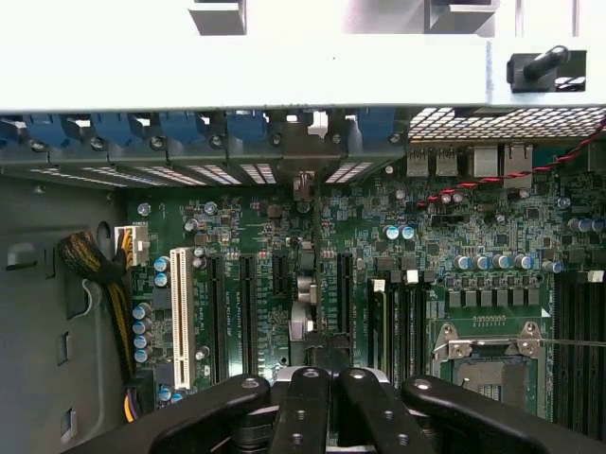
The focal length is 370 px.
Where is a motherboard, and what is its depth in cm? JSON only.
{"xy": [440, 288], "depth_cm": 24.1}
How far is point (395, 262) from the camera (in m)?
0.240
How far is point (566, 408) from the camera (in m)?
0.246
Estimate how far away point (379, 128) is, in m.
0.120
